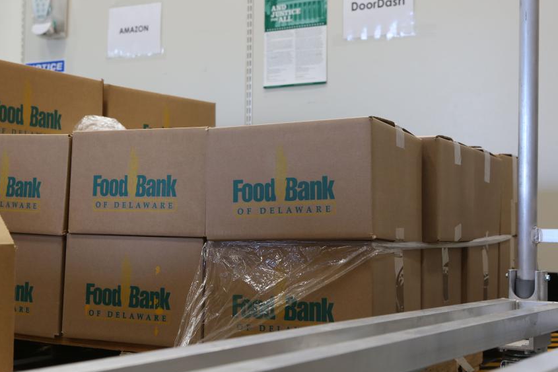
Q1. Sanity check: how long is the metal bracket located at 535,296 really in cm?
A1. roughly 19 centimeters

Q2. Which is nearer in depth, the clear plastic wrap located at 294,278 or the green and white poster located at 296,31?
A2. the clear plastic wrap

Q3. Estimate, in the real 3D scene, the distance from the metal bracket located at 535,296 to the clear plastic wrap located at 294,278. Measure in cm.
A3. roughly 55 centimeters

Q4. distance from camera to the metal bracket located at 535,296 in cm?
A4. roughly 251 centimeters

